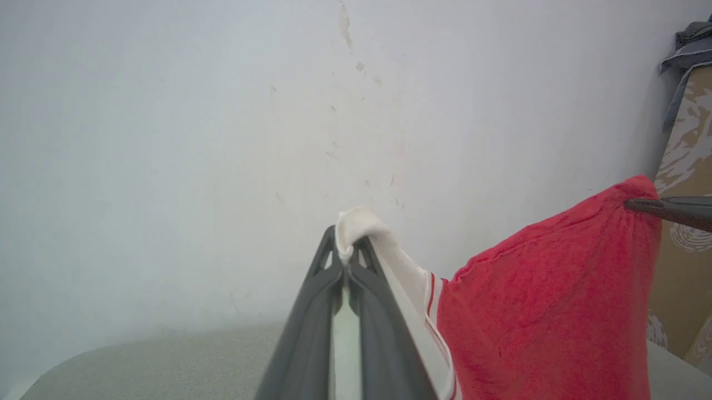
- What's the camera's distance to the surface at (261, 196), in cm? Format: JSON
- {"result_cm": 57.8}
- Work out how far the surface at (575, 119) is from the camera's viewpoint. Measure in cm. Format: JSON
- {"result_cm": 72.2}
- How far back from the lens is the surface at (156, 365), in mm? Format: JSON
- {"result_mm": 422}
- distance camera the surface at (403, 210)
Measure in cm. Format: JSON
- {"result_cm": 67.5}
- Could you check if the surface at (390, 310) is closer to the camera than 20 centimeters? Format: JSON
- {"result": true}
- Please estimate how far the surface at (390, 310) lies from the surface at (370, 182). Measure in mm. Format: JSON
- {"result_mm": 570}
